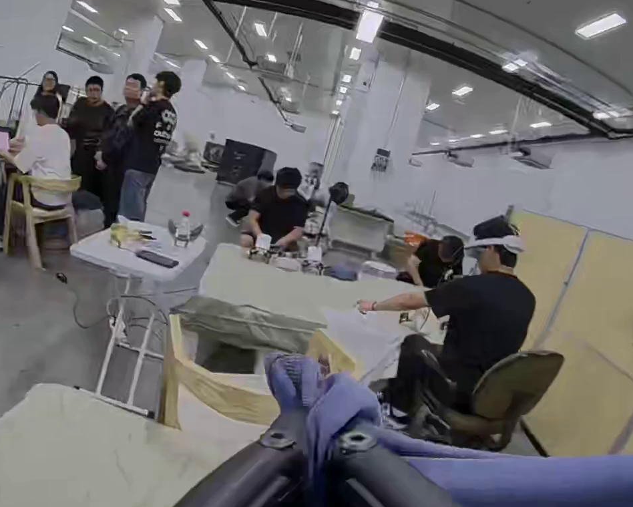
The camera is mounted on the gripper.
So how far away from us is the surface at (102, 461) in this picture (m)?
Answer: 0.69 m from the camera.
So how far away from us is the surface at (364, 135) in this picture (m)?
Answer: 6.08 m from the camera.
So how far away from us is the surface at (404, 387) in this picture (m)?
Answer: 1.82 m from the camera.
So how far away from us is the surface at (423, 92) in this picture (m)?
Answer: 5.96 m from the camera.
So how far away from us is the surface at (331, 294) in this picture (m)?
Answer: 2.32 m from the camera.
